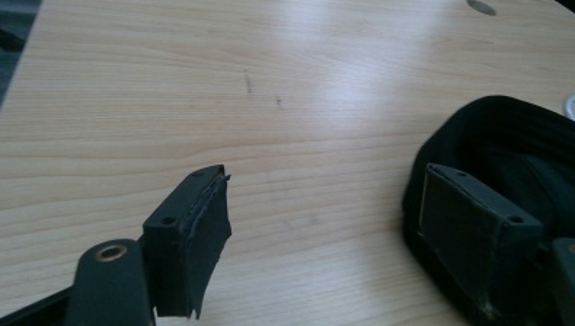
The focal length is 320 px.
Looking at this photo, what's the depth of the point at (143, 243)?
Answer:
6.9 centimetres
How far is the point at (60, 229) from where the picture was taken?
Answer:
14.4 centimetres
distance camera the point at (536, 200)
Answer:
18.3 centimetres
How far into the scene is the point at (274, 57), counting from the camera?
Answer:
26.8 centimetres
